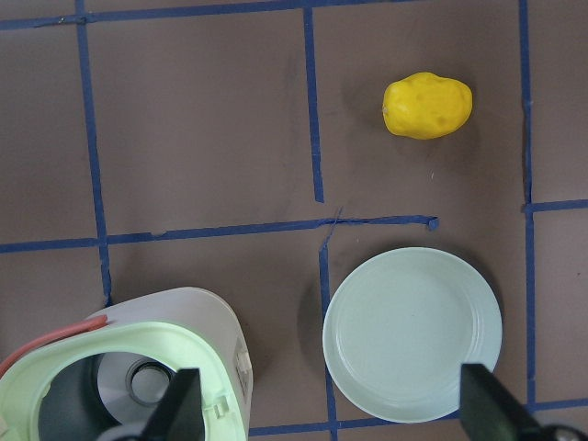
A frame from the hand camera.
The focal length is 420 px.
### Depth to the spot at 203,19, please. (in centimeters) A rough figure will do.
That's 46cm.

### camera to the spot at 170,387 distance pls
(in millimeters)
Close to 130mm.

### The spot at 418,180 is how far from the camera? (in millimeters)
Around 479mm.

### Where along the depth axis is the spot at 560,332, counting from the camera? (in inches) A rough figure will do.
It's roughly 20in from the lens.

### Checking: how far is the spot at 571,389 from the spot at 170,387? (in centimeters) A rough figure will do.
They're about 55cm apart.

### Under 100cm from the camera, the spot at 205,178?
yes

